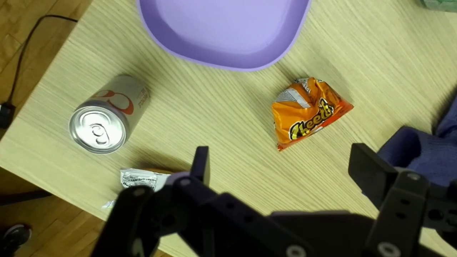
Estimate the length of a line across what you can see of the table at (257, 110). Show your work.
Physical size ≈ 58.4 cm
Opposite edges: (21, 110), (438, 110)
Size in pixels = 438 - 21 = 417 px
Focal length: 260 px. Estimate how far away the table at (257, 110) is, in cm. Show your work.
Distance = focal length × physical size / size in pixels = 260 × 58.4 / 417 = 36.4 cm
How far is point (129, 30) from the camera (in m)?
0.314
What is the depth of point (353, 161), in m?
0.157
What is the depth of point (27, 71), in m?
1.033
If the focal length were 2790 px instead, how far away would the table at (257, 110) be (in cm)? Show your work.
Distance = focal length × physical size / size in pixels = 2790 × 58.4 / 417 = 390.7 cm
